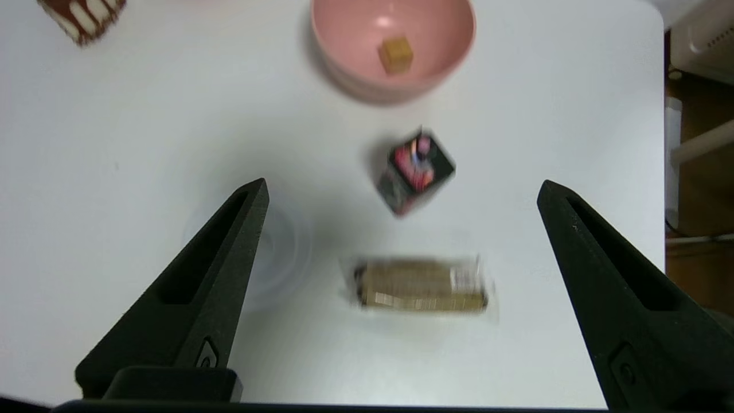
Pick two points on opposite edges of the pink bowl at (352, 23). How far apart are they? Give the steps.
Real span ~ 13.3 cm
Edge pixels: (320, 51), (468, 51)
Span in pixels = 468 - 320 = 148 px
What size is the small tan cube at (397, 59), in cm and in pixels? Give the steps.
Real span ~ 3.8 cm
Edge pixels: (392, 37), (400, 73)
Span in pixels = sqrt((400 - 392)**2 + (73 - 37)**2) = 37 px
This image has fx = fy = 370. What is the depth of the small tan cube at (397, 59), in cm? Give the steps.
Depth = focal length * real span / span in pixels = 370 * 3.8 / 37 = 38.0 cm
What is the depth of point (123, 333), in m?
0.07
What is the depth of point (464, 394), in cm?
31.7
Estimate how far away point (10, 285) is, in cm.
30.0
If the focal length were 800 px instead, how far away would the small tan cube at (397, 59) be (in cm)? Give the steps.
Depth = focal length * real span / span in pixels = 800 * 3.8 / 37 = 82.2 cm
